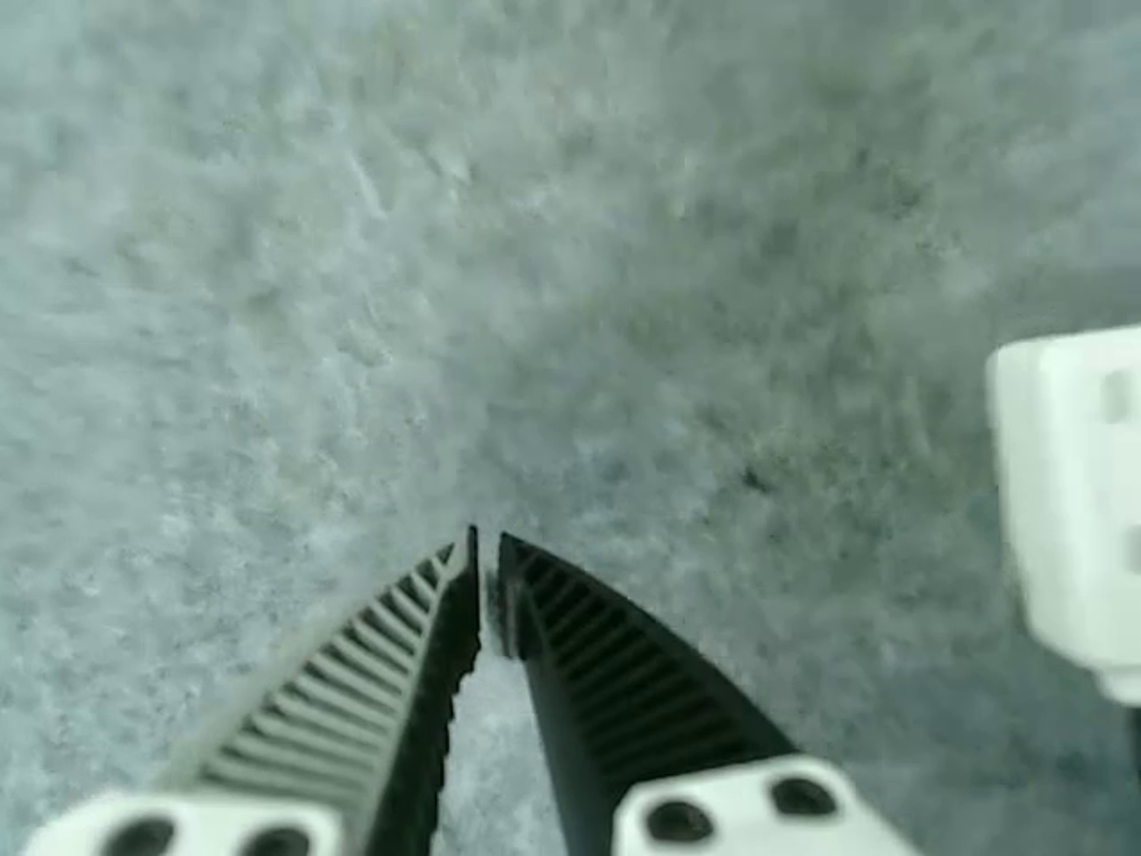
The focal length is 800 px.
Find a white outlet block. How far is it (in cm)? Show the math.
Pixel: (1063, 391)
Opposite edges: (1064, 337), (1064, 655)
Apparent size = 655 - 337 = 318 px
Actual size ~ 4.7 cm
Depth = focal length * actual size / apparent size = 800 * 4.7 / 318 = 11.8 cm
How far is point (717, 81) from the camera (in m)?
0.131
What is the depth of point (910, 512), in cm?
13.3
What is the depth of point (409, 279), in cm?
13.6
